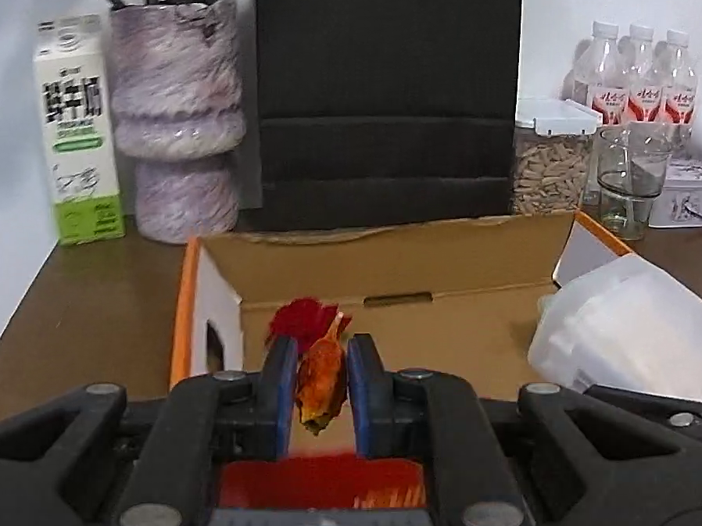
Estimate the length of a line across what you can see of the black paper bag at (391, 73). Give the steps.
Actual size ≈ 25.3 cm
Edge pixels: (257, 68), (518, 78)
Size in the image = √((518 - 257)² + (78 - 68)²) = 261 px
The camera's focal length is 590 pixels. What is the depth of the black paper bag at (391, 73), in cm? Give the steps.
Depth = focal length × actual size / size in the image = 590 × 25.3 / 261 = 57.2 cm
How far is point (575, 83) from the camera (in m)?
0.656
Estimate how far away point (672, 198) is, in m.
0.603
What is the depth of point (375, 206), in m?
0.590
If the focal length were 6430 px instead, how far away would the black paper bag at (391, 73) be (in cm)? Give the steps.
Depth = focal length × actual size / size in the image = 6430 × 25.3 / 261 = 623.3 cm
